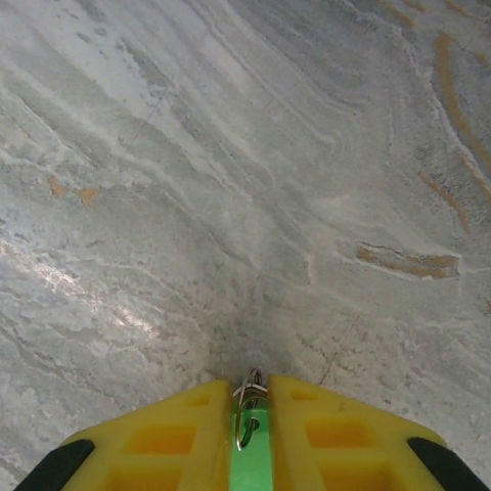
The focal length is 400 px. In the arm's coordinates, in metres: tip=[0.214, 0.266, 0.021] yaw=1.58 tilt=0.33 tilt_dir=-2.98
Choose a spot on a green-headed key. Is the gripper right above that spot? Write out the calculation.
Green-headed key: at (251, 454)
Spot straight below the gripper: (252, 385)
Offset right in the image ≈ -0.001 m
Offset up in the image ≈ -0.020 m
Image right, in the arm's axes = (cos(yaw), sin(yaw)) = (cos(1.58), sin(1.58)) = (-0.009, 1.000)
Image up, in the arm's axes = (-sin(yaw), cos(yaw)) = (-1.000, -0.009)
Move = offset right × image right + offset up × image up = -0.001 × (-0.009, 1.000) + (-0.020) × (-1.000, -0.009) = (0.020, -0.001) m
New position = tip + move = (0.214, 0.266) + (0.020, -0.001) = (0.234, 0.265) m
Distance to move = √(0.020² + (-0.001)²) = 0.02002 m
Lined up (within 0.02 m)? 0.02002 ≥ 0.02, so no
